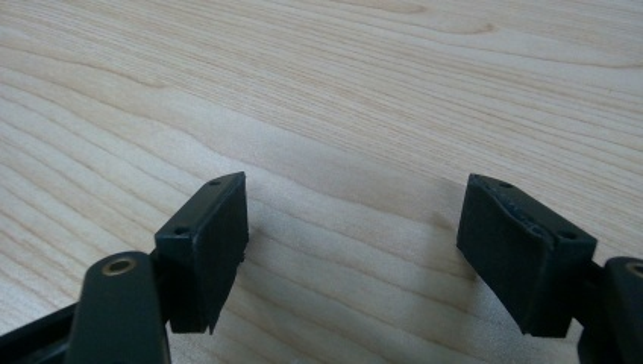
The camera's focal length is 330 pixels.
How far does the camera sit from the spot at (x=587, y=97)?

13.4cm

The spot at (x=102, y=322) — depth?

4.8cm

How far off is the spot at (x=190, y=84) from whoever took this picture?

13.9cm

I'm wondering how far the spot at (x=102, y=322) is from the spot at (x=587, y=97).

17.4cm

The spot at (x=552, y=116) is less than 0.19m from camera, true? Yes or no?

yes

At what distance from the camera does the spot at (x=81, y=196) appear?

11.4cm

